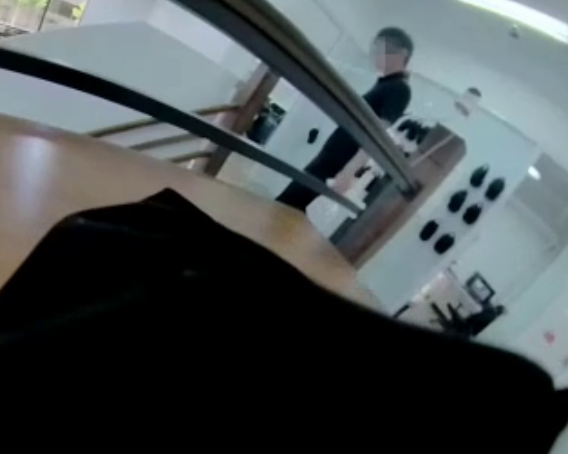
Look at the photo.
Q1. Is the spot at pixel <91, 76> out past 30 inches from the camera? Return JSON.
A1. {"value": false}

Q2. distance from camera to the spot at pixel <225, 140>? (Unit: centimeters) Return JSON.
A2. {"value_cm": 51.9}

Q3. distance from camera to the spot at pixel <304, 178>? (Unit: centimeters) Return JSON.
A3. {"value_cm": 76.3}

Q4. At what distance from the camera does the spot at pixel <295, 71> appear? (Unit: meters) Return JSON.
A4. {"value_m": 0.512}

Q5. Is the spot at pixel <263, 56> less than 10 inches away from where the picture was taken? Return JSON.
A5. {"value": false}

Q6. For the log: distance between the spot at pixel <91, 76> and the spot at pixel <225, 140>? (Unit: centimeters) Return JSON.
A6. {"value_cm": 26.7}

